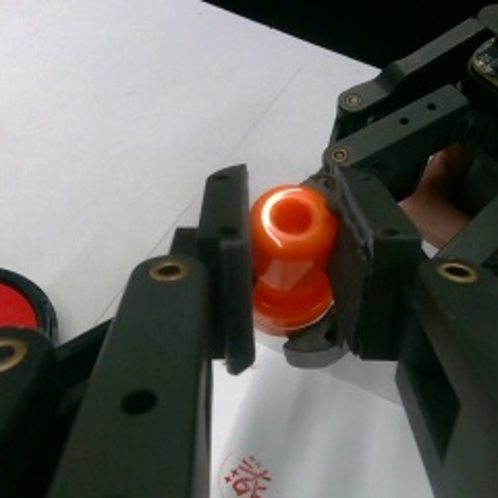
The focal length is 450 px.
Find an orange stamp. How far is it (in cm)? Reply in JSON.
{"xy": [291, 272], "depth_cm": 9.9}
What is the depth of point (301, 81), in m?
0.385
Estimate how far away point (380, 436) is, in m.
0.182
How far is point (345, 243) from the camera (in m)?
0.093
